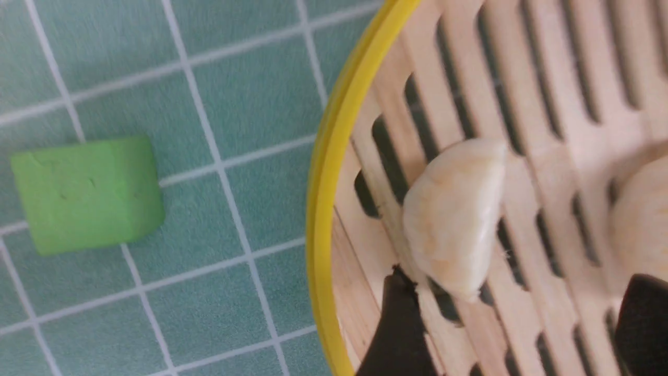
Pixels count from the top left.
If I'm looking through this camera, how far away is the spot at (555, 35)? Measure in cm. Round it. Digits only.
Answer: 16
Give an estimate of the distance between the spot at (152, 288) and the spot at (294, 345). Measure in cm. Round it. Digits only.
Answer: 7
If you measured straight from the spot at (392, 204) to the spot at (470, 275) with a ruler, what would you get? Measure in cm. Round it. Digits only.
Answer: 4
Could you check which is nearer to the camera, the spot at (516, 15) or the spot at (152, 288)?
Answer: spot at (516, 15)
